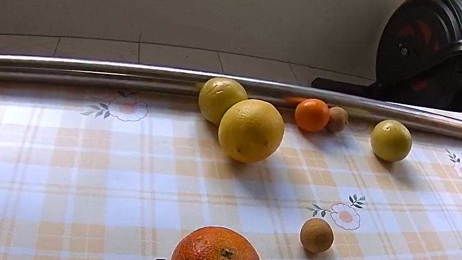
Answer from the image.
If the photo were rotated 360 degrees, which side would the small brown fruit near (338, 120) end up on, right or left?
right
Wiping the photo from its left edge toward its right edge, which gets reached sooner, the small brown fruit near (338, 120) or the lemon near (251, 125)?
the lemon
